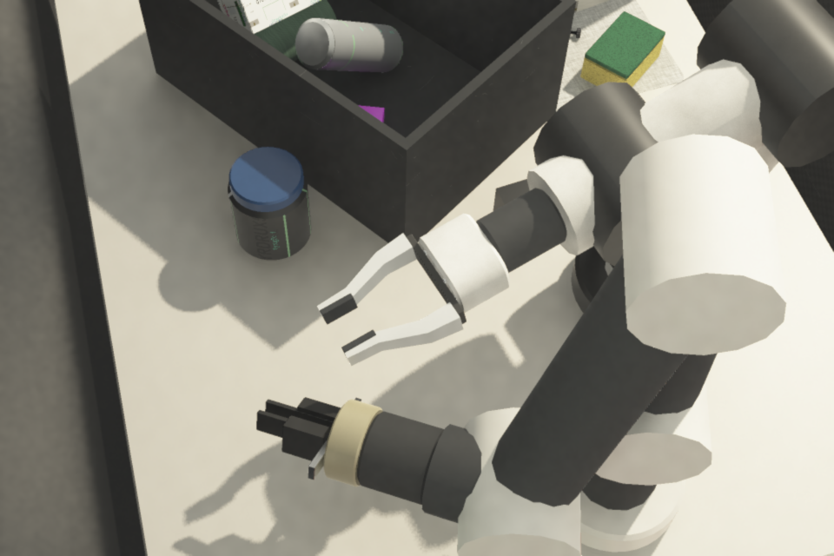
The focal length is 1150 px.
Does the camera see the jar at (269, 203) from a shorter distance than the sponge at (623, 51)?
Yes.

Does the camera see the point at (187, 463) from a shorter distance than the point at (415, 91)?
Yes.

Does the camera see the point at (239, 82) from a shorter distance than the point at (43, 446)?
No.

